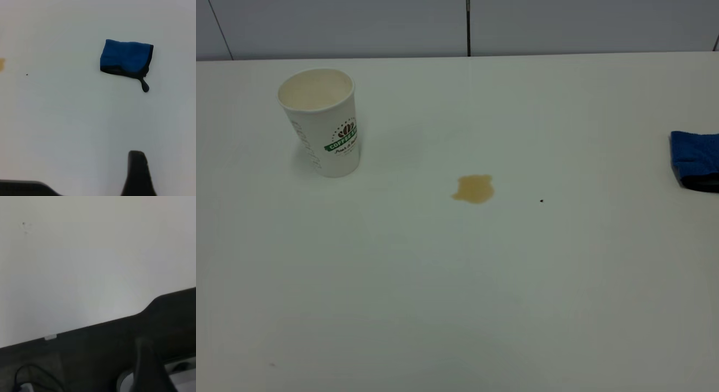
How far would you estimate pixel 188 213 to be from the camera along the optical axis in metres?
0.54

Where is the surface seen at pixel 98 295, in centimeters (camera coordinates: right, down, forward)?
(0.2, 0.3, 51.2)

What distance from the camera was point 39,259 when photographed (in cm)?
51.7

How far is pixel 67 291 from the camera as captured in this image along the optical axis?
510mm

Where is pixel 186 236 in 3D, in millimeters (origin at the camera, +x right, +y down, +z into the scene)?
(186, -121, 536)

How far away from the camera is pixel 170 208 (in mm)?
543

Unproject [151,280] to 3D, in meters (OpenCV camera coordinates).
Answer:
(0.110, -0.027, 0.520)

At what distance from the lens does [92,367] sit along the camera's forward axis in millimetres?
1349

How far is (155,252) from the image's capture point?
1.735ft

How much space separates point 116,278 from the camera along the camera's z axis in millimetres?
518

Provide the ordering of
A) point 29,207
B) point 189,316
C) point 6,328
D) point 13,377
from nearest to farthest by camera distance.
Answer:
point 6,328 → point 29,207 → point 13,377 → point 189,316

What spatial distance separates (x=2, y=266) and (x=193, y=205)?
421mm

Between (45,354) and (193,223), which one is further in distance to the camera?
(45,354)

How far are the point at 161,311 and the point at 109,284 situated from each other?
986 mm

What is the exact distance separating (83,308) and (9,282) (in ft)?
0.53

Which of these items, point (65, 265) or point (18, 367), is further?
point (18, 367)

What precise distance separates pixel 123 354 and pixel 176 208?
97.1 cm

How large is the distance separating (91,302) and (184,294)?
3.563 ft

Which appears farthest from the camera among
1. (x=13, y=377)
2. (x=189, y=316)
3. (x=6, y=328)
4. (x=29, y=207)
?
(x=189, y=316)

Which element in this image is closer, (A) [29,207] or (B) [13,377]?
(A) [29,207]

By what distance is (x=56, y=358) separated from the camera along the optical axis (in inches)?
52.15

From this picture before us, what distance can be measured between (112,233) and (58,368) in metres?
0.98

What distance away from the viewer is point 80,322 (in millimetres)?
501
